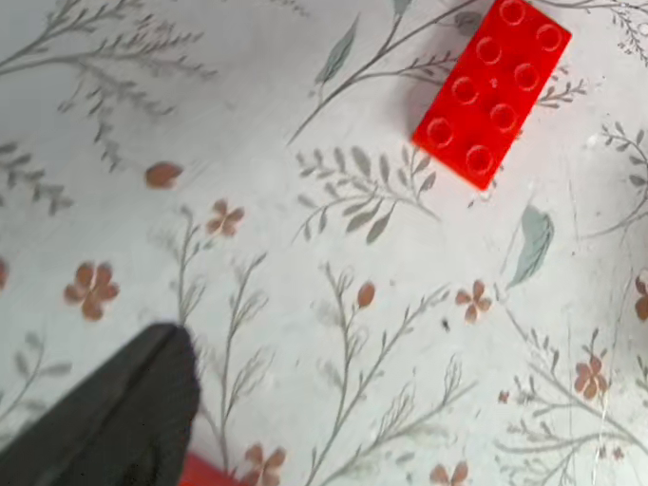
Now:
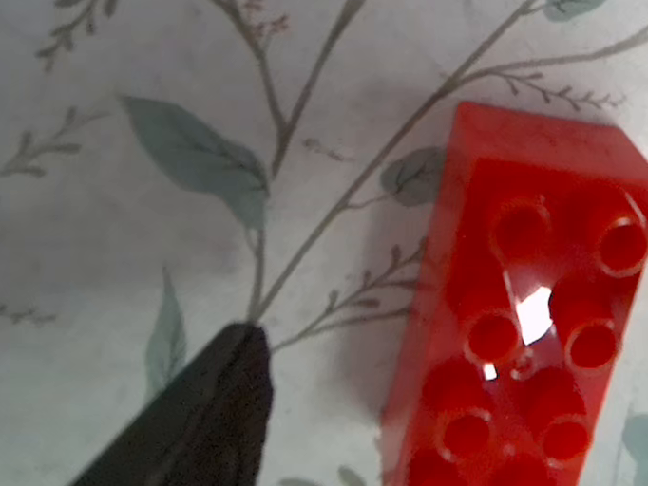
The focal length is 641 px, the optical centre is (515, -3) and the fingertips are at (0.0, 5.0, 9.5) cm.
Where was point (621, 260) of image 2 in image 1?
[550, 64]
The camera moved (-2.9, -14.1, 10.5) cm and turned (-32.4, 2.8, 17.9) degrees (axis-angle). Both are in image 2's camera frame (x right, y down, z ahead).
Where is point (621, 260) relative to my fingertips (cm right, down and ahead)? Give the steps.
Match in image 1: (550, 64)
Lens distortion: small
Without the rotation = (550, 64) rotated by (32.4, -2.8, -17.9) degrees = (479, -326)
Shift in y = -326 - 260 = -586 px
Pixels from centre = -326 - (-3) = -323 px
Depth = (focal length * move down - pixels from centre * move ahead) / shift = (641 * (-14.1) - (-323) * 10.5) / (-586) = (-9038.1 - (-3391.5)) / (-586) = -5646.6 / (-586) = 9.6 cm
Right of the camera: about 1.6 cm
Down from the camera: about 3.7 cm
From the fingertips = (right, down, depth) - fingertips = (1.6, 3.7, 9.6) - (0.0, 5.0, 9.5) = (1.6, -1.3, 0.1) cm
Would closing now pinch that exact spot? maybe
